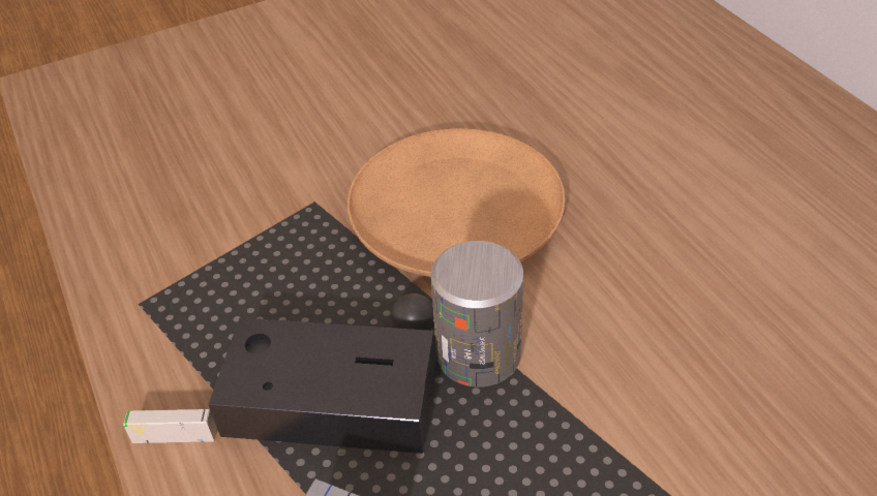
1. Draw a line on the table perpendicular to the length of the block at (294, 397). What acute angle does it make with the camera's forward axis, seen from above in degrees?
7
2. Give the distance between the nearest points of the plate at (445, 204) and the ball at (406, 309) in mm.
32
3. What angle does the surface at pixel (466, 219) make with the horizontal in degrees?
0
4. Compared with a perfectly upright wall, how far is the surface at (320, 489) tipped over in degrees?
90
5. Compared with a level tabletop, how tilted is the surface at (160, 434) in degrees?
90
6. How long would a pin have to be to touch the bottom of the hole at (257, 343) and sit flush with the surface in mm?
7
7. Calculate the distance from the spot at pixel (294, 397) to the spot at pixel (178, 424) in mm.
98
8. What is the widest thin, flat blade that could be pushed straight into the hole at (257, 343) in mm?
22
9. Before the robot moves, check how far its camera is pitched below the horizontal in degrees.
45
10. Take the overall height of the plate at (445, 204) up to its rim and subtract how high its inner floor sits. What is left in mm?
18
